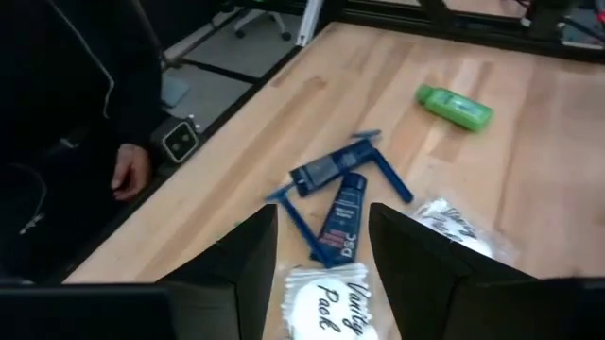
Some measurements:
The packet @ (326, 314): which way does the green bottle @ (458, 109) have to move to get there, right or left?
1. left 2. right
1
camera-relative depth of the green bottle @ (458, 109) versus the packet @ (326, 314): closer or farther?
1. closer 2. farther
2
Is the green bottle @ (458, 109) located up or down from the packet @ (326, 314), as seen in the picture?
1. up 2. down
1
